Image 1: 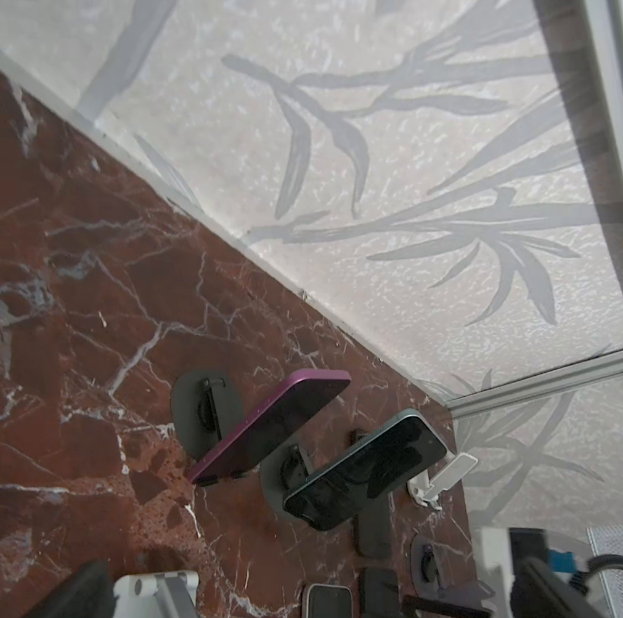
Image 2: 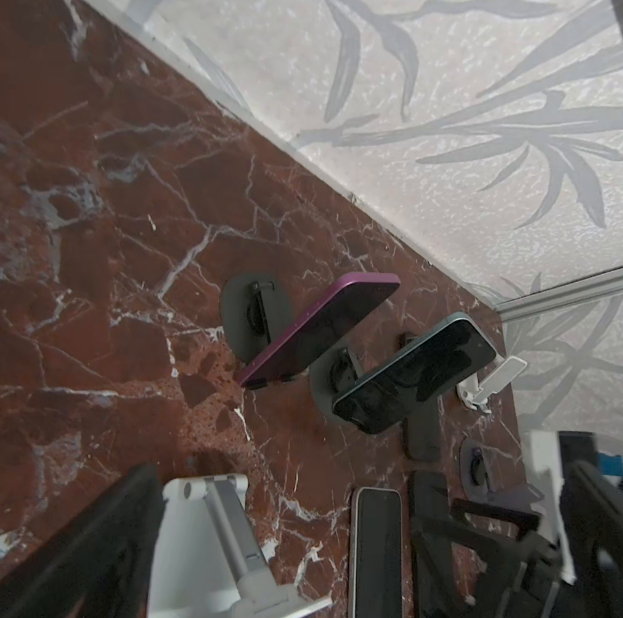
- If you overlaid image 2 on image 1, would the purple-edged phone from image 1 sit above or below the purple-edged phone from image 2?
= below
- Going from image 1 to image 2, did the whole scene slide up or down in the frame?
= up
